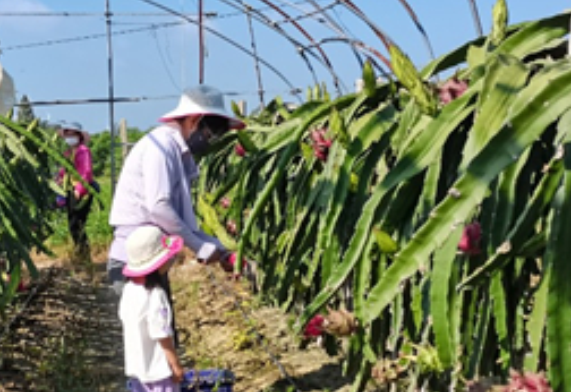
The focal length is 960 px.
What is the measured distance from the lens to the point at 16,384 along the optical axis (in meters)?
4.14

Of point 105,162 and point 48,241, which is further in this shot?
point 105,162

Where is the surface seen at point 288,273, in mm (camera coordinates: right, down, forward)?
(10, 266, 3291)

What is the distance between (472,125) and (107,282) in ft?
19.3

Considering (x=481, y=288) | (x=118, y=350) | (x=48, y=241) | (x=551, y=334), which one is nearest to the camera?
(x=551, y=334)

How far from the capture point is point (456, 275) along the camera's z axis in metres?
2.10

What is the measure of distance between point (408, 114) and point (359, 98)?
2.34 feet

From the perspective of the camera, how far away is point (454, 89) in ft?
7.75

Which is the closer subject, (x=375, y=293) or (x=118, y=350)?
(x=375, y=293)

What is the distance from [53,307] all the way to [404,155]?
4.31 meters

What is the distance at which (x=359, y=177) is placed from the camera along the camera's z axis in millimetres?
2776

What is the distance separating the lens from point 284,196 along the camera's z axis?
4.43 m

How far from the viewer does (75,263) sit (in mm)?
8047

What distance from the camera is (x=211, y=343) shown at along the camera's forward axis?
5100 mm

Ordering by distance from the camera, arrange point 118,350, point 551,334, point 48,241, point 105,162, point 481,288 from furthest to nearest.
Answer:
1. point 105,162
2. point 48,241
3. point 118,350
4. point 481,288
5. point 551,334

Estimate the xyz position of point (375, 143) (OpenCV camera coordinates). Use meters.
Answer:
(0.25, -0.15, 2.79)

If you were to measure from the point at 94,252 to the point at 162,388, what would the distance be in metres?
6.01

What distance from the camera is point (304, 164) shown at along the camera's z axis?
12.5 feet

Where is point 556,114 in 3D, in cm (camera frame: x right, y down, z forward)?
(47, -14, 172)

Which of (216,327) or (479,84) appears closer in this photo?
(479,84)

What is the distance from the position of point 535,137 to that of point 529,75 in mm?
379

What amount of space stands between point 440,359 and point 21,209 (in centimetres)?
303

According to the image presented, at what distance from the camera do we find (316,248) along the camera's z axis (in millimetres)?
3045
